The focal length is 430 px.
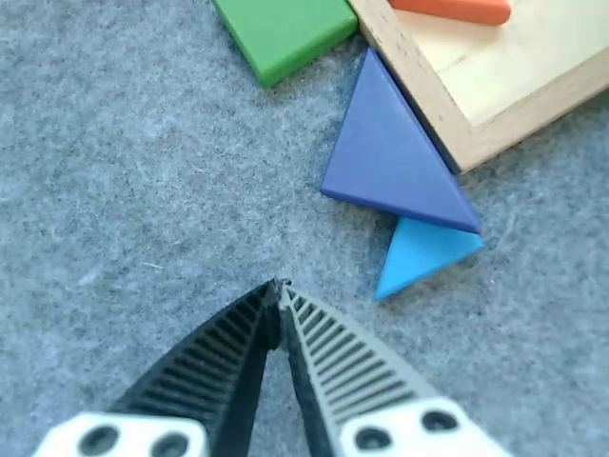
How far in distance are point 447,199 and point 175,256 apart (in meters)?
0.087

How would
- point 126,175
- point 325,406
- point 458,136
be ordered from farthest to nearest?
point 126,175, point 458,136, point 325,406

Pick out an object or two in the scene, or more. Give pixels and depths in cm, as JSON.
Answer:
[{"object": "dark blue triangle", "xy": [391, 156], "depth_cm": 12.1}]

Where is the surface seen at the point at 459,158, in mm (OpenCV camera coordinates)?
(44, -20, 122)

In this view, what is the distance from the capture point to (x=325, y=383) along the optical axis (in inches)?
3.37

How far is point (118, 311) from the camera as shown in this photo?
144 mm

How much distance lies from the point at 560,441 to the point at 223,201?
0.400 feet

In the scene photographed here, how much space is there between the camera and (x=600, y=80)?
0.389ft

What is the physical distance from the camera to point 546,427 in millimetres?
121

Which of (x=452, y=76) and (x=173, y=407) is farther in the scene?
(x=452, y=76)

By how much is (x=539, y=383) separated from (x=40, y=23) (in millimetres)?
207

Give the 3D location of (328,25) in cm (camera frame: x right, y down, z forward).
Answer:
(0.7, -6.2, 13.2)

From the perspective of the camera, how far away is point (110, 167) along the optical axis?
0.149 metres

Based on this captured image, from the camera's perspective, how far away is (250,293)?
121 millimetres

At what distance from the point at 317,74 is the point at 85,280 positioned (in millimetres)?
104

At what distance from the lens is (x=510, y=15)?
5.13 inches

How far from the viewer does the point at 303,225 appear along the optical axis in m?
0.137

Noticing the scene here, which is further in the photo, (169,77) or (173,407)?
(169,77)
